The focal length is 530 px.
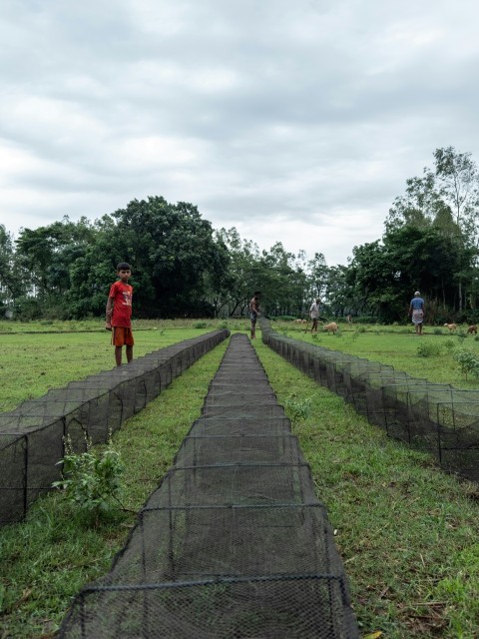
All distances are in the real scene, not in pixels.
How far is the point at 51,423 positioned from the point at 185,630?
2327 mm

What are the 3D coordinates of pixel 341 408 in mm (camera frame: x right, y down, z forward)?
(1232, 1076, 6379)

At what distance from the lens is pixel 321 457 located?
14.3 ft

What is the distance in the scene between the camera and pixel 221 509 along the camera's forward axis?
8.16ft

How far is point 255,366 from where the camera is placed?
7.55m

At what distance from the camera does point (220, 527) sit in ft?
8.01

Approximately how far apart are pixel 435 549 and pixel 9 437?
2602 millimetres

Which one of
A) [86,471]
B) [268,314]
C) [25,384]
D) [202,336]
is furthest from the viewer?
[268,314]

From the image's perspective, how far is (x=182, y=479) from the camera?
2855 millimetres

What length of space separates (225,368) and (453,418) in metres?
3.62

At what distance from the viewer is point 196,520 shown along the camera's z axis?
246 centimetres

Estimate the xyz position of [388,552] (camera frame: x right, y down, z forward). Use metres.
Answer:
(0.78, 1.23, 2.79)

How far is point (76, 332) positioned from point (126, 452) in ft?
70.0

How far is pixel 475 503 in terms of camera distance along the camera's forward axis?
3.40 metres

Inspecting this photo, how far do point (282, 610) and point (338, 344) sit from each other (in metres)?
14.7

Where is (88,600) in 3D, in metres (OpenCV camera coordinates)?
(-0.51, 0.94, 1.77)

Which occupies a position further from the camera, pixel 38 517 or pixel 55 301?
pixel 55 301

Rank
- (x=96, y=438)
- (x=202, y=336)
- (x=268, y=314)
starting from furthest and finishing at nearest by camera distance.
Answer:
(x=268, y=314)
(x=202, y=336)
(x=96, y=438)

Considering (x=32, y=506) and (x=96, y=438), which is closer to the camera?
(x=32, y=506)

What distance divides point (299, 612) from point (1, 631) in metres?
1.24

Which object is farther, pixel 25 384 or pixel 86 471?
pixel 25 384

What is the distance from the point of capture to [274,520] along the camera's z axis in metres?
2.49

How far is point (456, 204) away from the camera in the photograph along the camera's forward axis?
123ft
